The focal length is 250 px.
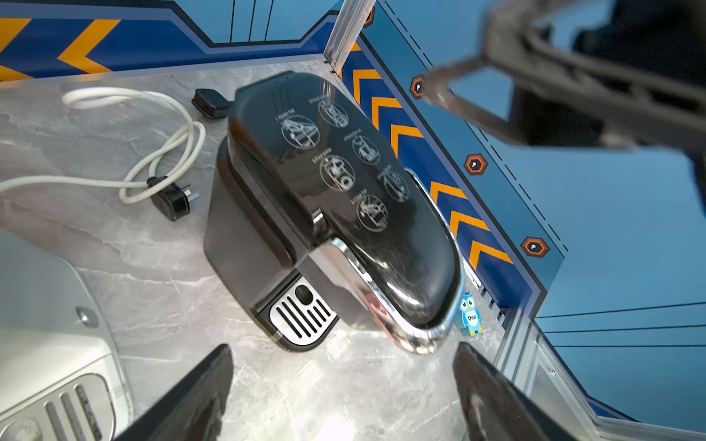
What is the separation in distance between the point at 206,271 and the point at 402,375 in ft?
1.044

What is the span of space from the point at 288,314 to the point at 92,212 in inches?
9.89

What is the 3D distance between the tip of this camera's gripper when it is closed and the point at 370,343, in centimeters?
31.0

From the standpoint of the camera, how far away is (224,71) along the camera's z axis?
44.2cm

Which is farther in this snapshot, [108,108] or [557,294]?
[557,294]

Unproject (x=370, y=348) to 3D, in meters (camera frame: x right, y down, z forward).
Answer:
(0.038, 0.187, 0.372)

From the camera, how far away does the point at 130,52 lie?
0.363 metres

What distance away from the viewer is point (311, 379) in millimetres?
318

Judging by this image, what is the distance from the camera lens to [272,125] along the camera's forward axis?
150 mm

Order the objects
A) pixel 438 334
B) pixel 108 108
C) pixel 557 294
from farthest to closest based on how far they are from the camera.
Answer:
pixel 557 294
pixel 108 108
pixel 438 334

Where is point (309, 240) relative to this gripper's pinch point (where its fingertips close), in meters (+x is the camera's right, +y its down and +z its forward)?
(-0.022, -0.037, 0.052)

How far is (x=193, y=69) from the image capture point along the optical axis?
415 mm

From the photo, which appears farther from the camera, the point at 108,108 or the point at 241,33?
the point at 241,33

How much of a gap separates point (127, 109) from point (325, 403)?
1.493ft

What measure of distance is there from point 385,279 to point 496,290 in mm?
593

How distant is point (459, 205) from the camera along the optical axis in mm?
585

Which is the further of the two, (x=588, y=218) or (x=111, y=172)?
(x=588, y=218)

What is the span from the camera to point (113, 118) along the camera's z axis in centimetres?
32.7

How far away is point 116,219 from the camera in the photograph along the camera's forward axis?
287 millimetres

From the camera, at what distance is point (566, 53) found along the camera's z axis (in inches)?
3.14

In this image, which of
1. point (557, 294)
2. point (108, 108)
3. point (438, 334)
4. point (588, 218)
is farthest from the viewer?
point (557, 294)

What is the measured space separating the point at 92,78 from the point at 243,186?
366 mm

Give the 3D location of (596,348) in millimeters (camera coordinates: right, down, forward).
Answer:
(515, 254, 506)

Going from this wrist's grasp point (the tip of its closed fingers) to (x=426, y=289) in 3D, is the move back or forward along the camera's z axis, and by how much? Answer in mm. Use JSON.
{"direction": "forward", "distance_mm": 59}

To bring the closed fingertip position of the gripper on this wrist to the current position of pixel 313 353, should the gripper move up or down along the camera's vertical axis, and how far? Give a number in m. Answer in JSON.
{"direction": "down", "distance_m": 0.122}

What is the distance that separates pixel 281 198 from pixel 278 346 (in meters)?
0.241

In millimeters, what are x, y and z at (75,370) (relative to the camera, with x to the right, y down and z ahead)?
(-233, 125, 212)
